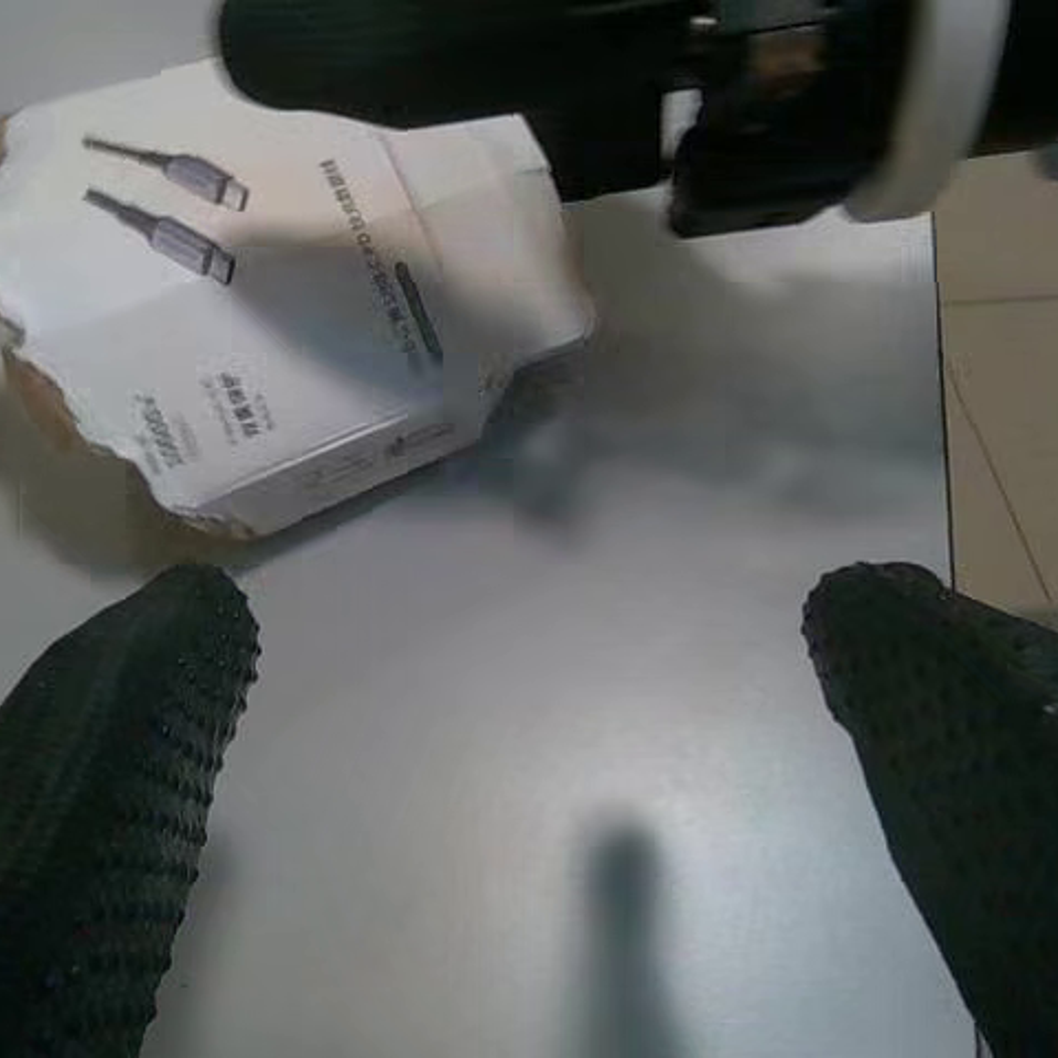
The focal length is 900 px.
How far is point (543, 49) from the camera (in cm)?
11.3
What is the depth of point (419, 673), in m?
0.17
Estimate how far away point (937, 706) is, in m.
0.08
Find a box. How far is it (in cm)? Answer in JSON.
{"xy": [274, 307], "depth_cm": 16.3}
